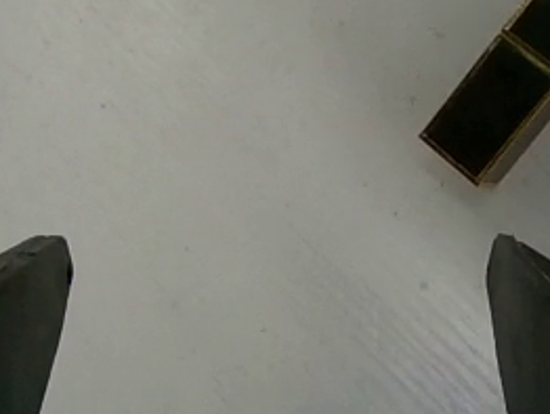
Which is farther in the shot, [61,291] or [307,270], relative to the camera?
[307,270]

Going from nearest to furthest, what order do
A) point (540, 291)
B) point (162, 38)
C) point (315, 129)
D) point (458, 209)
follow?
point (540, 291) < point (458, 209) < point (315, 129) < point (162, 38)

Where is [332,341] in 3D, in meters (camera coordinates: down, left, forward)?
(0.044, -0.019, 0.270)

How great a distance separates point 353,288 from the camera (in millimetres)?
266

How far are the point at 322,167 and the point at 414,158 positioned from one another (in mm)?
32

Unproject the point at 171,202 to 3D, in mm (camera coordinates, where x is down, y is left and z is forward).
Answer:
(-2, 37, 299)

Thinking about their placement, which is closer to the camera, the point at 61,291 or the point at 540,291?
the point at 540,291

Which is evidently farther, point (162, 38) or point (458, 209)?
point (162, 38)

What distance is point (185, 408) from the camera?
298mm

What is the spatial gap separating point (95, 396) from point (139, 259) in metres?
0.057

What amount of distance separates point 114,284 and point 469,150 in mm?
150

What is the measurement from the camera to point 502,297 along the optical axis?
0.468 ft

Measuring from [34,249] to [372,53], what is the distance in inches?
5.98

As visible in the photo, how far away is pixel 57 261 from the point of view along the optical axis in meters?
0.151

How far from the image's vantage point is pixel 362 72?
263 millimetres

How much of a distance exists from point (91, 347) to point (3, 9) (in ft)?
0.464

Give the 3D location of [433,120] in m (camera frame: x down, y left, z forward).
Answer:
(-0.024, -0.045, 0.230)

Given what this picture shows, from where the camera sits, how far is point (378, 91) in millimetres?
260

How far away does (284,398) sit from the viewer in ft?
0.917

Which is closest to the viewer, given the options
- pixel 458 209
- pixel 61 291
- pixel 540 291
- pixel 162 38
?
pixel 540 291

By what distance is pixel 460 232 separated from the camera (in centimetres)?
24.9

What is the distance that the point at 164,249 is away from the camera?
0.301 meters

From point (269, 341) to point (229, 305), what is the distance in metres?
0.019
